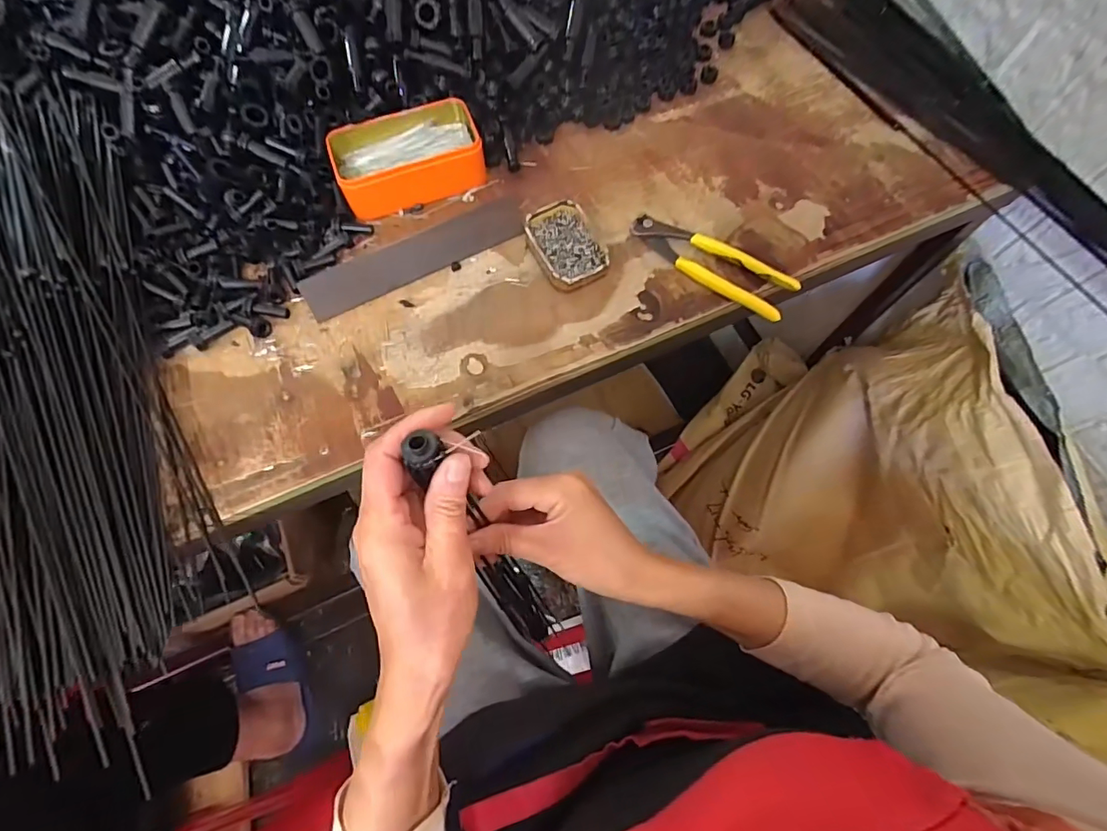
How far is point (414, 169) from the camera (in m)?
0.482
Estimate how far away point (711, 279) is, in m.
0.465
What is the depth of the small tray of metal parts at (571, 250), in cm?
48.3
